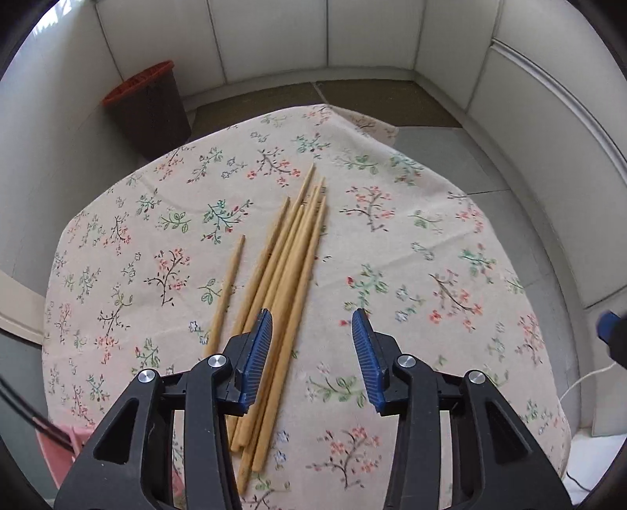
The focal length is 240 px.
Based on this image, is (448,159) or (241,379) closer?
(241,379)

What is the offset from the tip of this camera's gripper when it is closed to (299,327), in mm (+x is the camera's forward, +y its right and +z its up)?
(44, -10, -17)

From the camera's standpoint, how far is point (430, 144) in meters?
0.646

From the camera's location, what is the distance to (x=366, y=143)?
0.246 metres

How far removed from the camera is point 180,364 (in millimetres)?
162

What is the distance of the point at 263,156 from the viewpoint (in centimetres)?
24.3

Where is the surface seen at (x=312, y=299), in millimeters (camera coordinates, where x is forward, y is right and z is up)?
(184, -1, -32)

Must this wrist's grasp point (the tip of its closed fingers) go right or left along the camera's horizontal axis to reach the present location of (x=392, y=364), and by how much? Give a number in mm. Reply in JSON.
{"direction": "right", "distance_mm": 29}

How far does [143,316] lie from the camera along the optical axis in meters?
0.179

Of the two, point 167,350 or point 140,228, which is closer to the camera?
point 167,350

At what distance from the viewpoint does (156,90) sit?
45.5cm

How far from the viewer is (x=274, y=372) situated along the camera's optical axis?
15.6cm

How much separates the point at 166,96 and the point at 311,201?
0.680 m

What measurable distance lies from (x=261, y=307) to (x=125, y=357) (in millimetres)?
148

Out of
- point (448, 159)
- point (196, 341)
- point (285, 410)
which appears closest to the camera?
point (285, 410)

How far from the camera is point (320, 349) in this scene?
0.548ft

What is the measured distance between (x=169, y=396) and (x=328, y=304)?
0.135m

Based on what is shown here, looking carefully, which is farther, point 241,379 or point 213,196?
point 213,196

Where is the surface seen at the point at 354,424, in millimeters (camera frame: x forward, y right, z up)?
(142, 29, -119)

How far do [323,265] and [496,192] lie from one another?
2.275 feet

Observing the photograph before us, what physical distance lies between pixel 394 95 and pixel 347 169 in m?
0.835

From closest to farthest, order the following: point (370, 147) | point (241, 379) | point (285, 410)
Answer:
point (241, 379)
point (285, 410)
point (370, 147)

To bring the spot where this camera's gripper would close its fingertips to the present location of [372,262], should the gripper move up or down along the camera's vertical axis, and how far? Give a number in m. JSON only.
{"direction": "up", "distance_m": 0.031}

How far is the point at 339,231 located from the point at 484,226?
6.26 inches

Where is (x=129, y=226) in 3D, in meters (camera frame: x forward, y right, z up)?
(0.218, -0.213, 0.035)

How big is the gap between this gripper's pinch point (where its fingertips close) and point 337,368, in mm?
57

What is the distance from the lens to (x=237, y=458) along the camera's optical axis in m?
0.129
